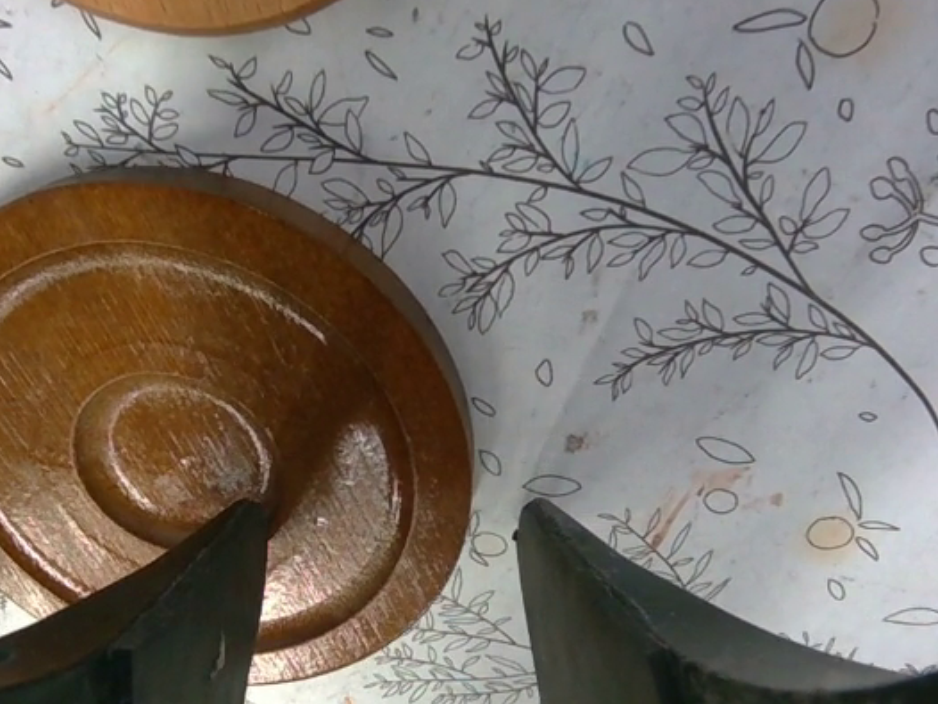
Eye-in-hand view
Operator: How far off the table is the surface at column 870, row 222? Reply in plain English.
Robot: Its height is 0 centimeters.
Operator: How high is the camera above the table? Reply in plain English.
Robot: The camera is at 13 centimeters.
